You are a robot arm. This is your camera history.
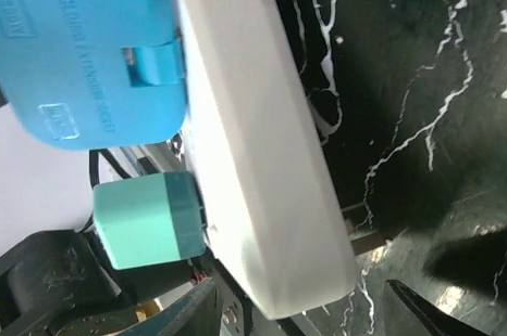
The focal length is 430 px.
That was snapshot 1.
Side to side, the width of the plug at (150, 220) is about 1.8in.
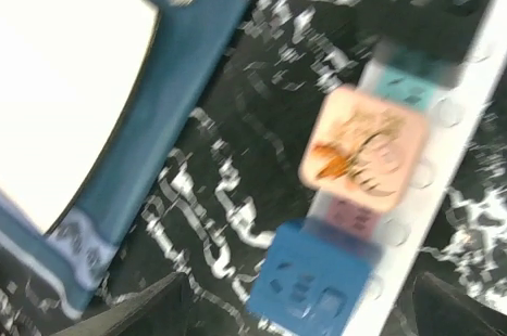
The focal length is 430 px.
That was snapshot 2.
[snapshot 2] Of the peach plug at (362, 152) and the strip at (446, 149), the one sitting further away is the strip.
